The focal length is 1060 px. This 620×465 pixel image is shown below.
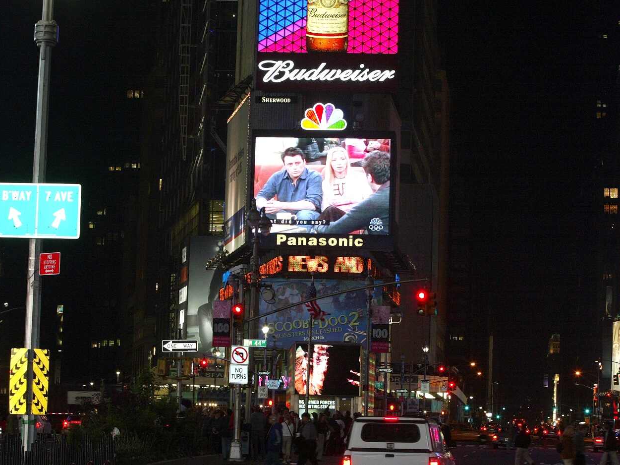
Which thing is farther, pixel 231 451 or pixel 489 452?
pixel 489 452

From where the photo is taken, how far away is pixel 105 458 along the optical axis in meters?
23.2

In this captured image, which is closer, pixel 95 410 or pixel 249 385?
pixel 95 410

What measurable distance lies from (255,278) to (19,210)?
1937 centimetres

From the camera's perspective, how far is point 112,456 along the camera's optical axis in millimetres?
23536

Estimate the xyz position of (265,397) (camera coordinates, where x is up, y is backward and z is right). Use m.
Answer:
(-6.48, -41.76, -1.75)

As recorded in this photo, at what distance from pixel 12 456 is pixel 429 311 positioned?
21885 mm

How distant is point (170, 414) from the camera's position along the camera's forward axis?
30.7 metres

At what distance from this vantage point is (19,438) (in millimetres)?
19662

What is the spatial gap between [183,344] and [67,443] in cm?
1306

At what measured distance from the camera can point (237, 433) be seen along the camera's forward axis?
3445cm

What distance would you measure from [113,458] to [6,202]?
7336mm

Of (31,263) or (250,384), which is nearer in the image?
(31,263)

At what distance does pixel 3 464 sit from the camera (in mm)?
19337

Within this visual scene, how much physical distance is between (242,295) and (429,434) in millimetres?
25213

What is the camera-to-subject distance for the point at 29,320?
63.5ft

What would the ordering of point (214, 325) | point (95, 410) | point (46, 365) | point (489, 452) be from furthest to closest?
1. point (489, 452)
2. point (214, 325)
3. point (95, 410)
4. point (46, 365)

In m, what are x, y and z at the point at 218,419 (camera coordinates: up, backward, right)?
(-6.46, -36.72, -3.15)

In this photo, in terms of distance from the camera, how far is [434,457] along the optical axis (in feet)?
67.5

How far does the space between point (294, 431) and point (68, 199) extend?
27.0 metres

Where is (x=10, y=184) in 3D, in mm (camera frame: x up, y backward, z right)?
(851, -18974, -5333)

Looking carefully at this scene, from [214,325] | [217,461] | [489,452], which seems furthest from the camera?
[489,452]

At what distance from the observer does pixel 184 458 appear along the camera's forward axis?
29.2 m
